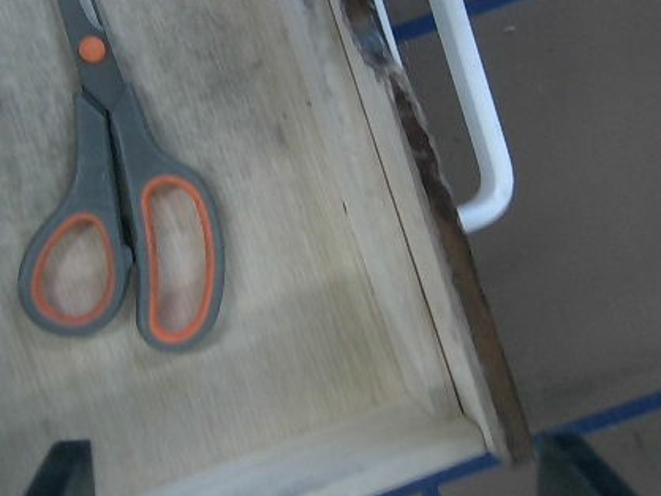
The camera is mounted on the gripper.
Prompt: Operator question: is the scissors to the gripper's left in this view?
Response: yes

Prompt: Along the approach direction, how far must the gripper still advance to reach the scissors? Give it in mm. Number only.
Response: 126

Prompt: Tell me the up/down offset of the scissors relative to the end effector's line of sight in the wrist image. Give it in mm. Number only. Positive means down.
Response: -50

